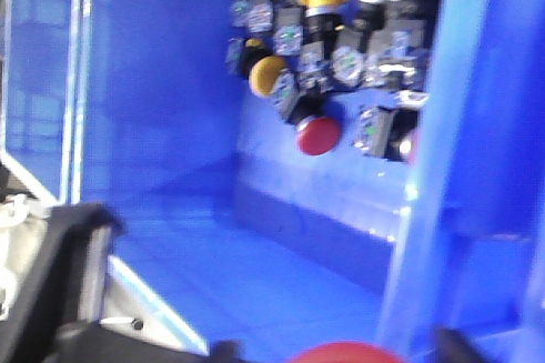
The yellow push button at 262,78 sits 490 mm from the camera.
